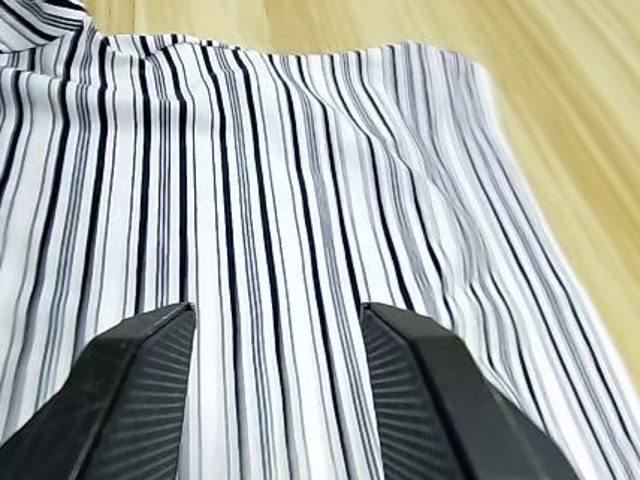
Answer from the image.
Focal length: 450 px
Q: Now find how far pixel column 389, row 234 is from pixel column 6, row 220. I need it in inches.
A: approximately 6.0 inches
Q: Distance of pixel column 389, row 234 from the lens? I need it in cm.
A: approximately 20.6 centimeters
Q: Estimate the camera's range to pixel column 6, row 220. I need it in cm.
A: approximately 16.1 centimeters
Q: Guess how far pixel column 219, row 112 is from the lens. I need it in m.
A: approximately 0.223 meters
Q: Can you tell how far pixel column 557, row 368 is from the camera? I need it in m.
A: approximately 0.180 meters
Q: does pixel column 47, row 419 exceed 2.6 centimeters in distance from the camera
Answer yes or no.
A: yes
